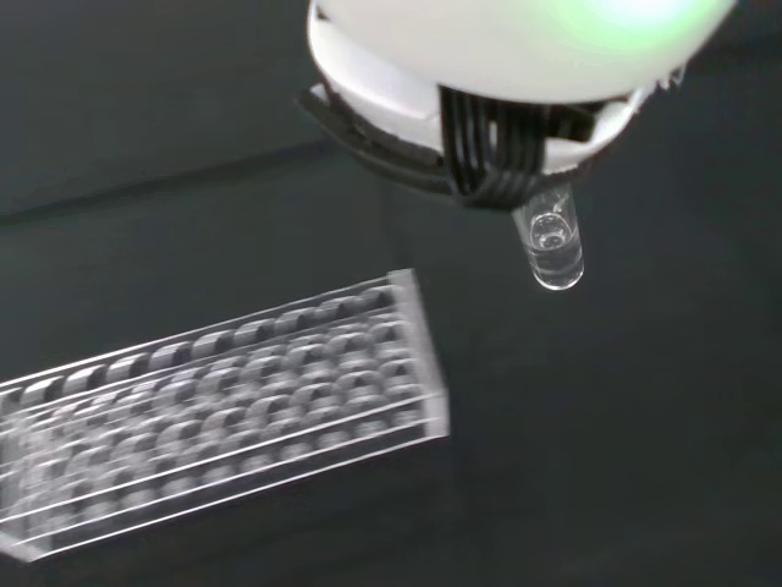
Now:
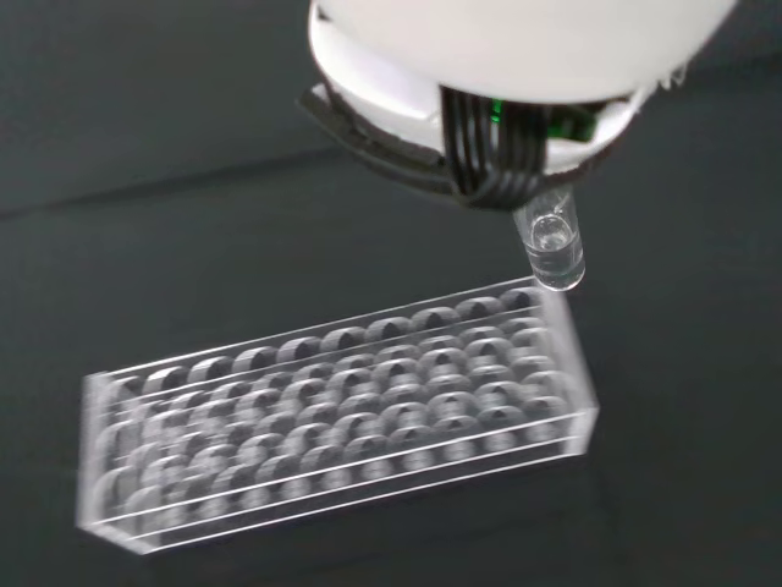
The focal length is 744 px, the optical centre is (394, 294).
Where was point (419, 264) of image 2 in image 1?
[293, 270]
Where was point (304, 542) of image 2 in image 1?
[186, 533]
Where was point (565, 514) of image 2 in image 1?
[424, 487]
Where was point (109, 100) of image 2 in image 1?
out of view
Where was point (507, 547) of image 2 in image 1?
[373, 521]
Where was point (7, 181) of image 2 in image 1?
out of view
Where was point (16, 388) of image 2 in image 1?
out of view
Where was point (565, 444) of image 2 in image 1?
[426, 426]
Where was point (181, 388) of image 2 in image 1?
[64, 398]
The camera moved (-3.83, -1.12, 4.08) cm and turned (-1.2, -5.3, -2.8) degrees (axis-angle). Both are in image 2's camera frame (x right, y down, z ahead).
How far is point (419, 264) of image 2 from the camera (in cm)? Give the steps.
In image 1: (293, 270)
Lens distortion: small
Corrected for the turn = (293, 270) rotated by (1.2, 5.3, 2.8) degrees = (364, 251)
Parallax in x = 364 - 419 = -55 px
Pixels from centre = 364 - 394 = -30 px
Depth = (focal length · move right - pixels from centre · move ahead) / parallax = (744 · (-3.83) - (-30) · 4.08) / (-55) = (-2849.52 - (-122.4)) / (-55) = -2727.12 / (-55) = 49.6 cm
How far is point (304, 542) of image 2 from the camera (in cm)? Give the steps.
In image 1: (186, 533)
Lens distortion: small
Corrected for the turn = (186, 533) rotated by (1.2, 5.3, 2.8) degrees = (249, 502)
Parallax in x = 249 - 304 = -55 px
Pixels from centre = 249 - 394 = -145 px
Depth = (focal length · move right - pixels from centre · move ahead) / parallax = (744 · (-3.83) - (-145) · 4.08) / (-55) = (-2849.52 - (-591.6)) / (-55) = -2257.92 / (-55) = 41.1 cm
